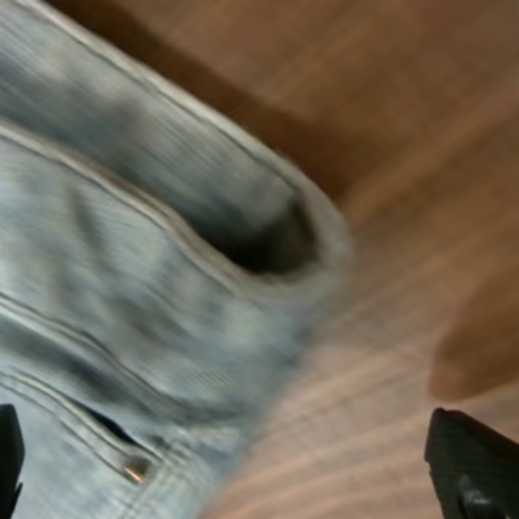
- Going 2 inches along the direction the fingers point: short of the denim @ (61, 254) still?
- no
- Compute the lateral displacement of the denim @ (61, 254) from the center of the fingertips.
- 4.0 centimeters left or so.
